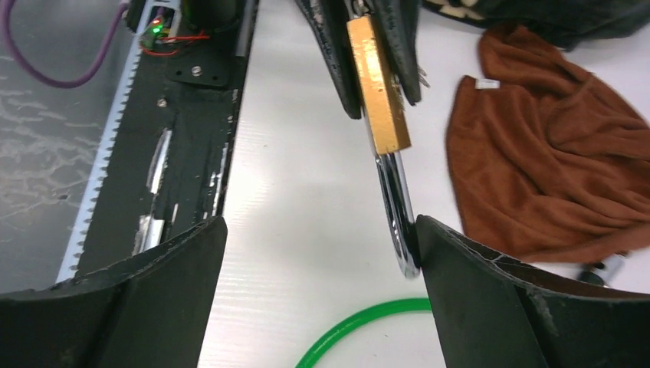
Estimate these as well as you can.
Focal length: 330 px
The arm's lateral step to align the jaws with the brass tag is 1 inch to the right.
Along the camera's viewing axis, the brass tag is 5 inches out.
